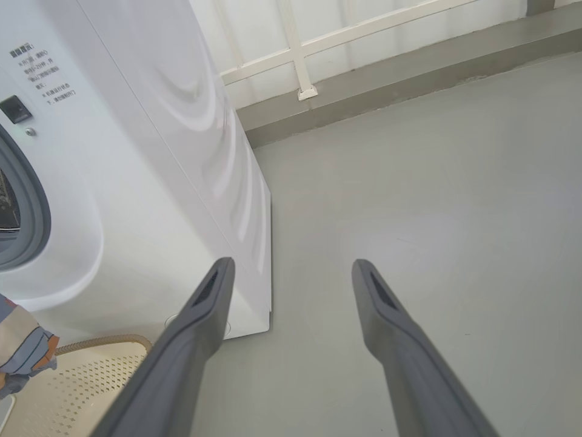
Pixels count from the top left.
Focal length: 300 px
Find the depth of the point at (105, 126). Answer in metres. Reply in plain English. The point at (105, 126) sits 0.249 metres from the camera.
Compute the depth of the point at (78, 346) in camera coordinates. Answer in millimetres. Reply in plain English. The camera sees the point at (78, 346) at a depth of 460 millimetres.
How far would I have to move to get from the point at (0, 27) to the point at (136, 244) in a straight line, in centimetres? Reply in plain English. The vector from the point at (0, 27) to the point at (136, 244) has a length of 22.3 centimetres.
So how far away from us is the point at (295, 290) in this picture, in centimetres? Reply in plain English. The point at (295, 290) has a depth from the camera of 55.1 centimetres.
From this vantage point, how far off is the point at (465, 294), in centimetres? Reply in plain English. From the lens, the point at (465, 294) is about 44.7 centimetres away.
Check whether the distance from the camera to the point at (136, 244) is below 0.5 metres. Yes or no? yes
